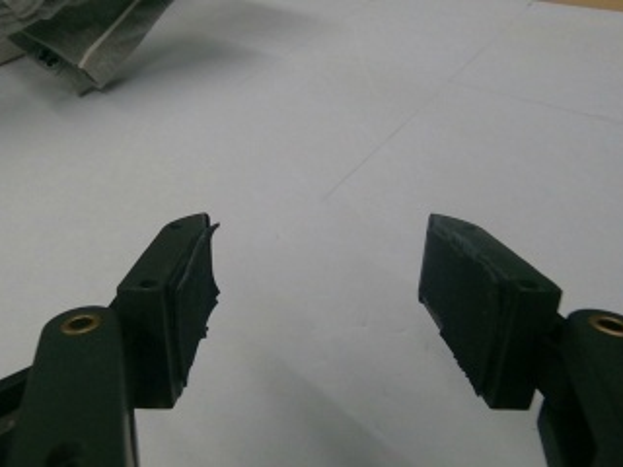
pixel (x=606, y=30) depth value: 30.6 centimetres.
pixel (x=129, y=207) depth from viewpoint: 20.8 centimetres.
foreground pick, pixel (x=497, y=45) vs pixel (x=160, y=376): Pixel (x=160, y=376).
pixel (x=51, y=119) depth: 27.4 centimetres.
dist pixel (x=51, y=119) to pixel (x=129, y=207): 12.5 centimetres.
depth of pixel (x=398, y=436): 12.9 centimetres.
pixel (x=137, y=26) depth estimate: 28.0 centimetres.
